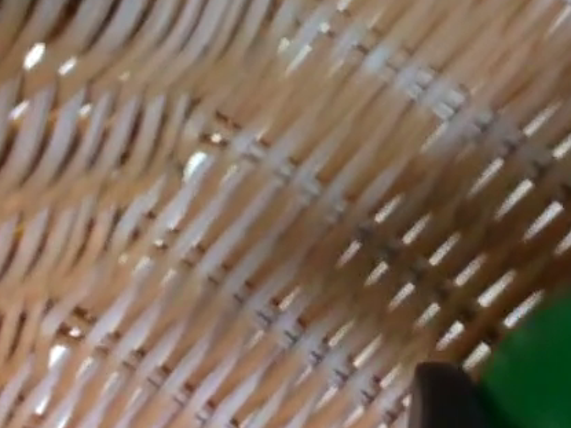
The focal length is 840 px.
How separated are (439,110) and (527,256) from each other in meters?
0.03

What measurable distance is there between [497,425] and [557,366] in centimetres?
1.1

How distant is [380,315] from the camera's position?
14.4cm

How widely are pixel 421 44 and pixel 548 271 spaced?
4.3 cm

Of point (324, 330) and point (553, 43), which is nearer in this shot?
point (553, 43)

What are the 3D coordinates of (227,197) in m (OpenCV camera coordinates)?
(-0.010, -0.003, 0.140)

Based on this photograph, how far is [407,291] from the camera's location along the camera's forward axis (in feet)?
0.47

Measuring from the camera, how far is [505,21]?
12.3cm

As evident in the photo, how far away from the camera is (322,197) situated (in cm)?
13.7

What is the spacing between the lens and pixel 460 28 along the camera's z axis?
0.409 feet

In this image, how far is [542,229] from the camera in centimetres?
13.5

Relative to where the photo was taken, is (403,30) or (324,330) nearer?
(403,30)

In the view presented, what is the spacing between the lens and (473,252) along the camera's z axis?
138 mm

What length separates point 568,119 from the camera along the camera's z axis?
12.8 centimetres

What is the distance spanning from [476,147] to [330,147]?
0.075 feet

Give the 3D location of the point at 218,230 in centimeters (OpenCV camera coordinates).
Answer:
(-1.1, 0.3, 14.3)

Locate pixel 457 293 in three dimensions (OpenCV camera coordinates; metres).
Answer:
(0.029, 0.013, 0.141)

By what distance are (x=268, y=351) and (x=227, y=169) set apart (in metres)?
0.03

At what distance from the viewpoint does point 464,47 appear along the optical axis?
126 mm

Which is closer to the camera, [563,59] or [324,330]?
[563,59]
